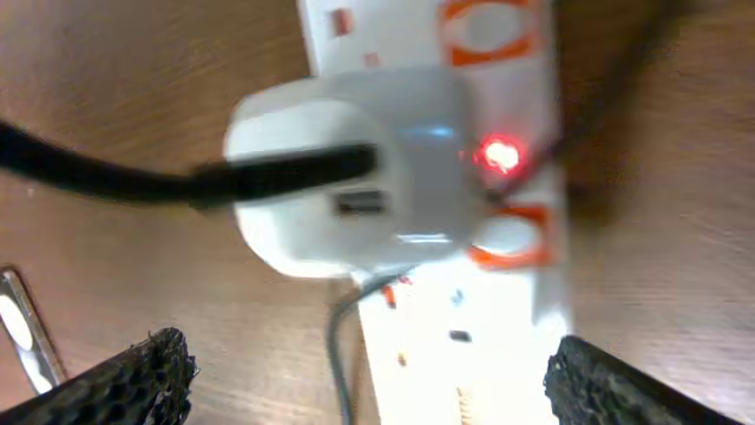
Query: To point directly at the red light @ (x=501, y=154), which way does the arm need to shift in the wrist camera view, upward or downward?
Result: up
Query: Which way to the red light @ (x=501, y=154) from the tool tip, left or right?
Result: right
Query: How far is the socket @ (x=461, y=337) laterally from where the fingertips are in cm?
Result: right by 2.7 cm
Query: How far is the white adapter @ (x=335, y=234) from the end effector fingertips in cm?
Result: 3.2 cm
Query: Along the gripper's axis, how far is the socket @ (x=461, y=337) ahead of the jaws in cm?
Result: 1.9 cm
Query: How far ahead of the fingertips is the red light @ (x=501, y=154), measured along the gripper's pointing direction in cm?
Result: 2.5 cm
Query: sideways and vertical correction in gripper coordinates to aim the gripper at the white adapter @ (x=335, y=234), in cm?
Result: left by 0.9 cm and up by 3.0 cm
